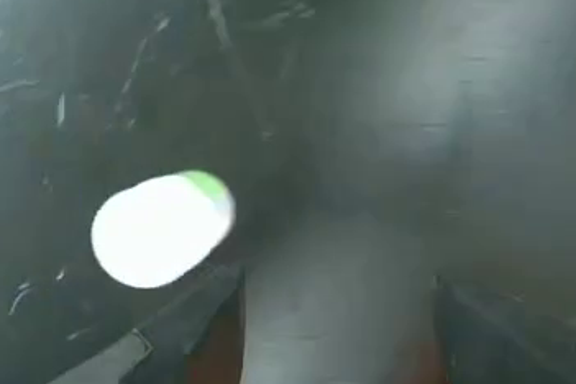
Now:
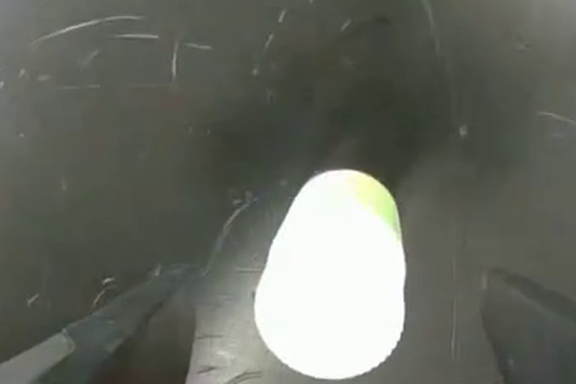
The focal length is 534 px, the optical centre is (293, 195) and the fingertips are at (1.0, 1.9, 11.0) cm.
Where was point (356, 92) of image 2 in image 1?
[191, 116]
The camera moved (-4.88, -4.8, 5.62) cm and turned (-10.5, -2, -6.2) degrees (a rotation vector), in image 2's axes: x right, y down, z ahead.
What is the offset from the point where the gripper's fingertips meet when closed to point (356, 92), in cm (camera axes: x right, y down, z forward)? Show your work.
Match in image 1: (191, 116)
Lens distortion: small
With the camera's turn undone = (191, 116) rotated by (10.5, 2, 6.2) degrees = (221, 3)
Shift in x = 221 - 356 = -135 px
Pixels from centre = 221 - 293 = -72 px
Depth = (focal length * move right - pixels from centre * move ahead) / shift = (534 * (-4.88) - (-72) * 5.62) / (-135) = (-2605.92 - (-404.64)) / (-135) = -2201.28 / (-135) = 16.3 cm
Right of the camera = (x - centre x) * depth / focal length = (356 - 293) * 16.3 / 534 = 1.9 cm
Down from the camera = (y - centre y) * depth / focal length = (92 - 195) * 16.3 / 534 = -3.1 cm
Offset = (right, down, depth) - fingertips = (1.9, -3.1, 16.3) - (1.0, 1.9, 11.0) = (0.9, -5.0, 5.3) cm
Would closing now pinch that exact spot? no
